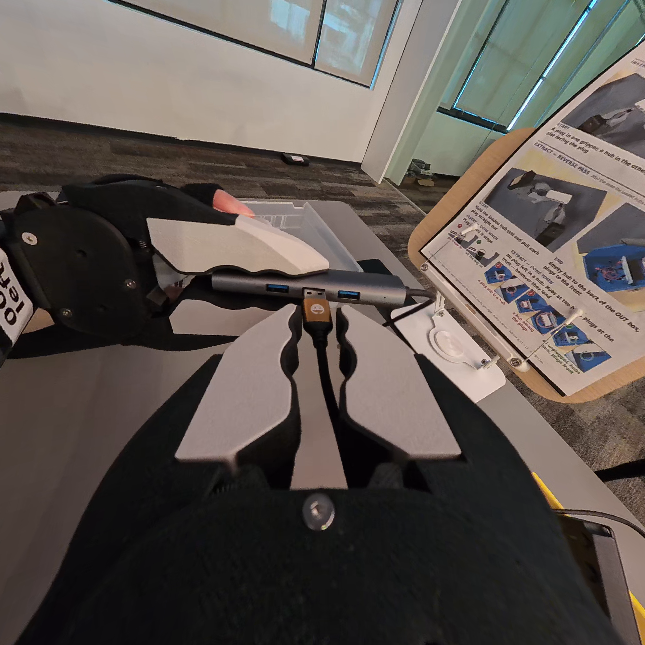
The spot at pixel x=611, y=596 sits 21.7 cm from the camera.
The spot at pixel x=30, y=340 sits 31.8 cm from the camera.
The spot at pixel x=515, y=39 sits 321.1 cm from the camera.
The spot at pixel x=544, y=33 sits 332.8 cm from the camera.
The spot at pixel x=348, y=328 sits 11.0 cm from the camera.
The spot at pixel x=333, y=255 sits 50.3 cm from the camera.
